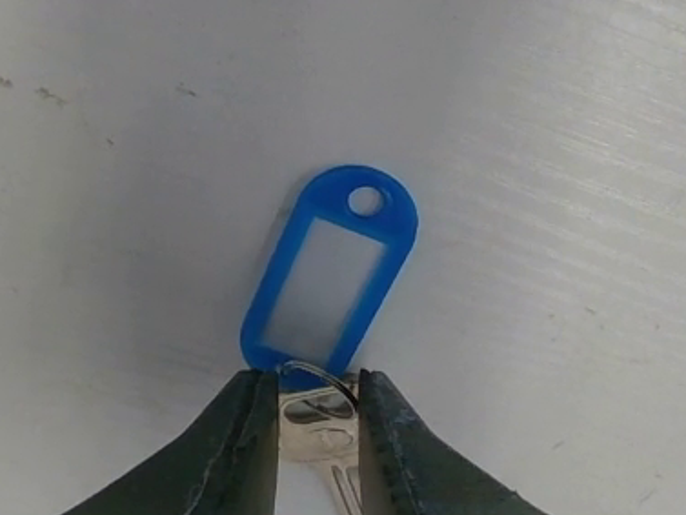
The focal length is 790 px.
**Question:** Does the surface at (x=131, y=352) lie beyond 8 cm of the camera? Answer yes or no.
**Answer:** Yes.

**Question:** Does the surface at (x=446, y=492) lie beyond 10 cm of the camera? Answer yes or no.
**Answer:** No.

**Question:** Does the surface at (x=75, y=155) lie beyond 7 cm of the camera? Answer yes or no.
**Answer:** Yes.

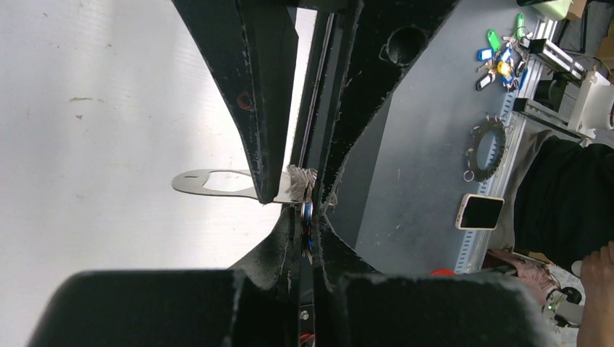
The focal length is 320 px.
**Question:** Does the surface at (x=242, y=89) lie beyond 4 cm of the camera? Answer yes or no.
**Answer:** Yes.

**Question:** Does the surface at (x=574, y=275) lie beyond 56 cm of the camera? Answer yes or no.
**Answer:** Yes.

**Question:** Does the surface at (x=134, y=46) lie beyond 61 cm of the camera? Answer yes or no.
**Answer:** No.

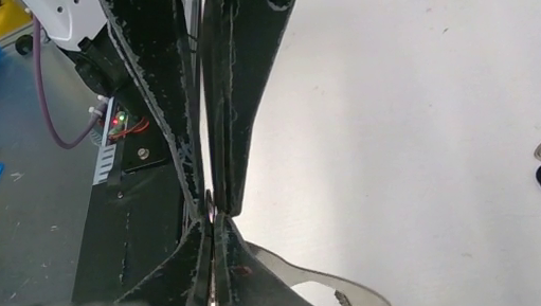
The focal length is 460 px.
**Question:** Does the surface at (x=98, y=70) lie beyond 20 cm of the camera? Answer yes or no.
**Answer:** Yes.

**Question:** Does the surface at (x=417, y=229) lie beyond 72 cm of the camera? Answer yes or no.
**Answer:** No.

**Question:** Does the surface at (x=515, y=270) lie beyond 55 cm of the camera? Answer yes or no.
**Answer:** No.

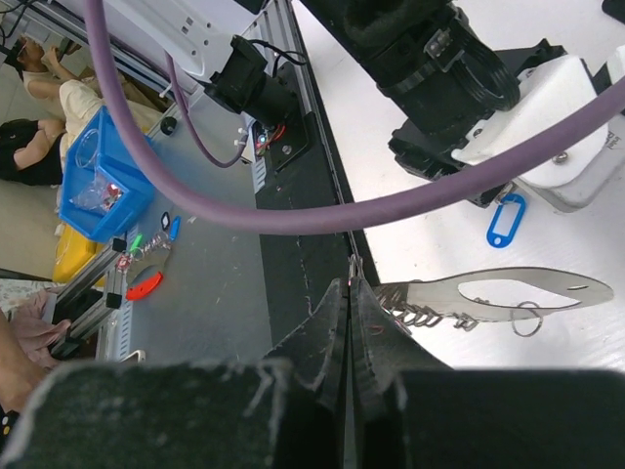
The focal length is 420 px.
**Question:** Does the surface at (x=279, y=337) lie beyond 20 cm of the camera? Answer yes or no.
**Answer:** Yes.

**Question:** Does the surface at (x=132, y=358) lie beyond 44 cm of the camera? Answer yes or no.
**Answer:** Yes.

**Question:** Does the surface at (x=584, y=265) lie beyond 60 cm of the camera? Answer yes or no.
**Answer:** No.

